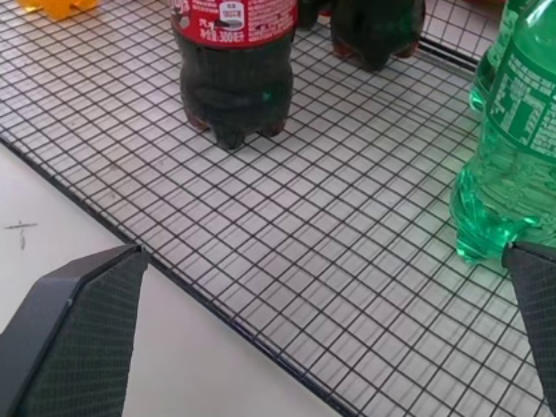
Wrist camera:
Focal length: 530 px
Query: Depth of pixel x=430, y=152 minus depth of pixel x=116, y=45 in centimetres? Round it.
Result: -6 centimeters.
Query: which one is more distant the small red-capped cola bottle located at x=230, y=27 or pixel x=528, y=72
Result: The small red-capped cola bottle located at x=230, y=27.
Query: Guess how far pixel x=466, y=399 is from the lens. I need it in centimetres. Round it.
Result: 21 centimeters.
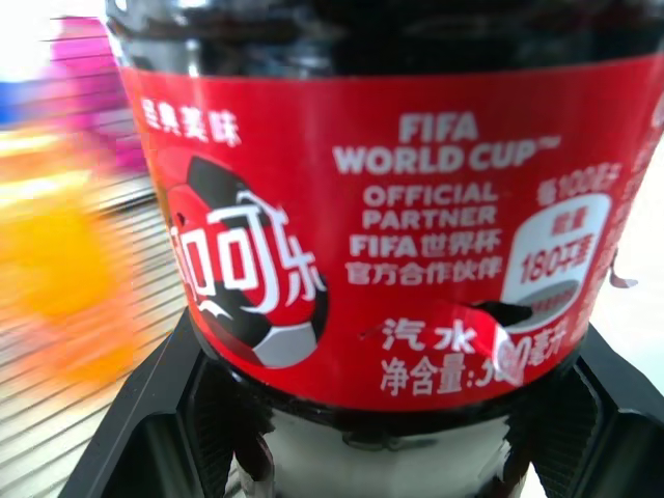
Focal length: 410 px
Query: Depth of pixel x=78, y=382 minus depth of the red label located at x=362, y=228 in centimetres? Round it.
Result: 20 centimeters.
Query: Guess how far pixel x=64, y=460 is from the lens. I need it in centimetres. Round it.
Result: 21 centimeters.
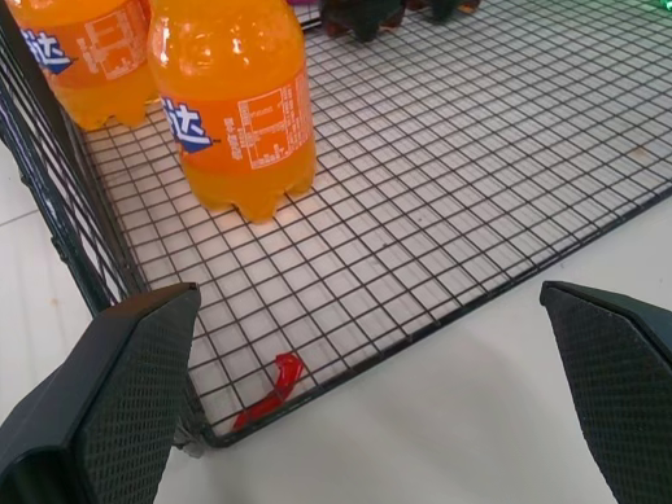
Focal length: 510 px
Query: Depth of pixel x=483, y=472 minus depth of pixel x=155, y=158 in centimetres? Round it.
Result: -13 centimeters.
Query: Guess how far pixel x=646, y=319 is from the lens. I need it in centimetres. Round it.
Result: 8 centimeters.
